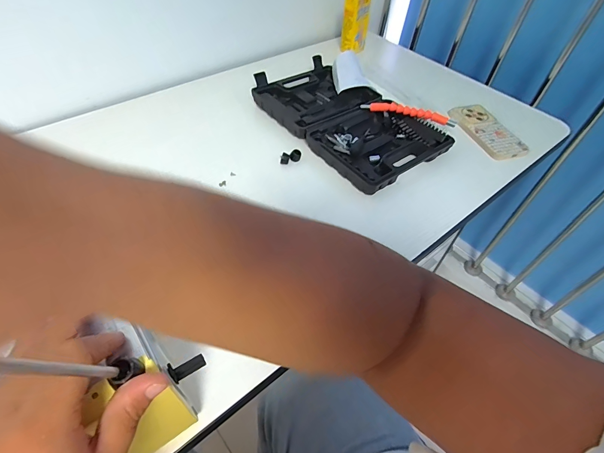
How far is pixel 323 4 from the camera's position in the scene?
1128mm

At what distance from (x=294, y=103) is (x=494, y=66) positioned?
637 mm

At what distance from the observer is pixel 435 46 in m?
0.99

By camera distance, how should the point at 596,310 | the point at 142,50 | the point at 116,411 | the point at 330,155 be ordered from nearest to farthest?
the point at 116,411
the point at 330,155
the point at 596,310
the point at 142,50

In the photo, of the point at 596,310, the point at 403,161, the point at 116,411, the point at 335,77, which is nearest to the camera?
the point at 116,411

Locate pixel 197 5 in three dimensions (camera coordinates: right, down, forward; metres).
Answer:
(-0.385, -0.814, 1.256)

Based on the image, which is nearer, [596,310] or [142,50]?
[596,310]

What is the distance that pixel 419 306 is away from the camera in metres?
0.21

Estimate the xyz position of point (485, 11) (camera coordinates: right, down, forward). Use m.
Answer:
(0.467, -0.545, 0.866)

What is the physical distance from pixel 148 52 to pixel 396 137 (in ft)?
3.89

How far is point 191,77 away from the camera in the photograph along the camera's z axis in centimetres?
142.7

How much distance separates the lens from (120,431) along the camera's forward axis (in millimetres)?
180

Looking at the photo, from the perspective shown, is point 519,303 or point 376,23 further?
point 519,303

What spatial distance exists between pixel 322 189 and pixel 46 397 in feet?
1.55

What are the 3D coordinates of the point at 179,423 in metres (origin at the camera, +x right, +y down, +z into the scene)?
(-0.103, 0.167, 0.292)

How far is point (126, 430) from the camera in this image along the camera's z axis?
18.2 cm

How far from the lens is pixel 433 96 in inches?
41.18

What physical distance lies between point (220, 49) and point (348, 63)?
0.82 metres

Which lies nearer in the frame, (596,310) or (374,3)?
(374,3)

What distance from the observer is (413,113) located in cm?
63.2

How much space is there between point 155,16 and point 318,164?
1.12 meters

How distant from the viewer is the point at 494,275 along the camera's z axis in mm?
1295

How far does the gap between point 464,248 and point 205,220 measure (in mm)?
1406
